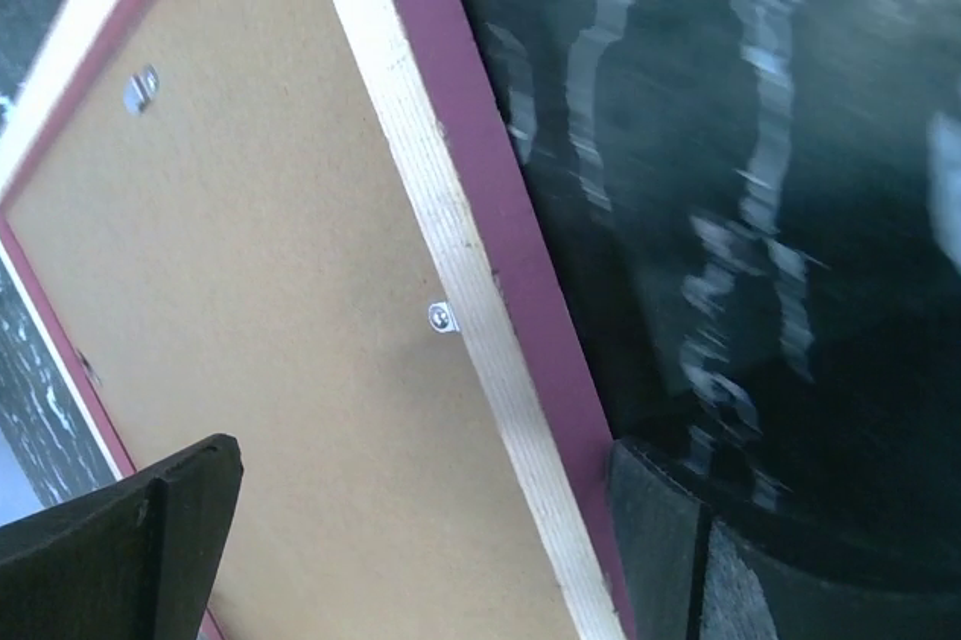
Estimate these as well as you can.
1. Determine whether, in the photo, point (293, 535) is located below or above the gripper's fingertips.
In the photo, point (293, 535) is below the gripper's fingertips.
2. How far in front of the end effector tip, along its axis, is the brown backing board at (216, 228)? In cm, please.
9.7 cm ahead.
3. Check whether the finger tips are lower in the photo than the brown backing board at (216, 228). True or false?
True.
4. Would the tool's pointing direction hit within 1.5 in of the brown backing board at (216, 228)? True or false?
False.
